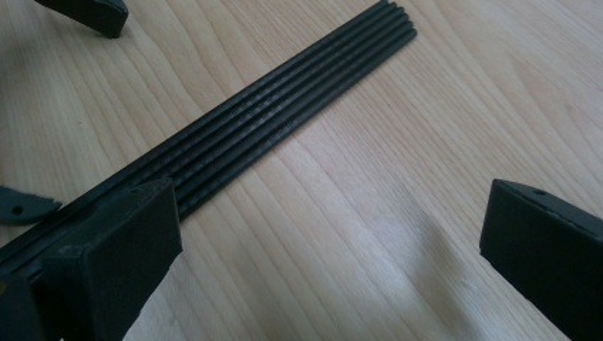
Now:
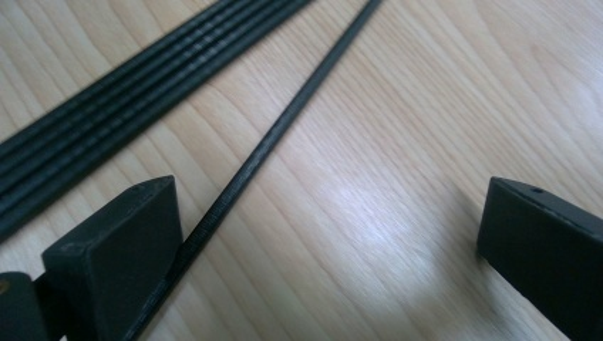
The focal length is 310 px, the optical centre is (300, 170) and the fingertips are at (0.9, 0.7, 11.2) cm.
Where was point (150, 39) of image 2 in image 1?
[232, 88]
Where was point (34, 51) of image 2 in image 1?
[140, 96]
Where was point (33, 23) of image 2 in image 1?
[139, 72]
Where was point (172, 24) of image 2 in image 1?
[251, 77]
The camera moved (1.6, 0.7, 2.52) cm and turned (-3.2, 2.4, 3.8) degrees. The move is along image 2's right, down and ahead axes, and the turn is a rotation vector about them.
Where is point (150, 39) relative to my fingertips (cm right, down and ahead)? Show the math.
Same point in image 1: (232, 88)
Lens distortion: small
Corrected for the turn = (232, 88) rotated by (3.2, -2.4, -3.8) degrees = (211, 73)
Shift in x = 211 - 150 = 61 px
Pixels from centre = 211 - 300 = -89 px
Depth = (focal length × move right - pixels from centre × move ahead) / shift = (310 × 1.6 - (-89) × 2.52) / 61 = (496 - (-224.28)) / 61 = 720.28 / 61 = 11.8 cm
Right of the camera = (x - centre x) × depth / focal length = (150 - 300) × 11.8 / 310 = -5.7 cm
Down from the camera = (y - centre y) × depth / focal length = (39 - 170) × 11.8 / 310 = -5.0 cm
From the fingertips = (right, down, depth) - fingertips = (-5.7, -5.0, 11.8) - (0.9, 0.7, 11.2) = (-6.6, -5.7, 0.6) cm
Between the fingers? no
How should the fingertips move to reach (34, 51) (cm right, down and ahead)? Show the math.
Same point in image 1: (140, 96)
Lens distortion: small
Corrected for the turn = (140, 96) rotated by (3.2, -2.4, -3.8) degrees = (115, 87)
Shift in x = 115 - 34 = 81 px
Pixels from centre = 115 - 300 = -185 px
Depth = (focal length × move right - pixels from centre × move ahead) / shift = (310 × 1.6 - (-185) × 2.52) / 81 = (496 - (-466.2)) / 81 = 962.2 / 81 = 11.9 cm
Right of the camera = (x - centre x) × depth / focal length = (34 - 300) × 11.9 / 310 = -10.2 cm
Down from the camera = (y - centre y) × depth / focal length = (51 - 170) × 11.9 / 310 = -4.6 cm
From the fingertips = (right, down, depth) - fingertips = (-10.2, -4.6, 11.9) - (0.9, 0.7, 11.2) = (-11.1, -5.3, 0.7) cm
Between the fingers? no
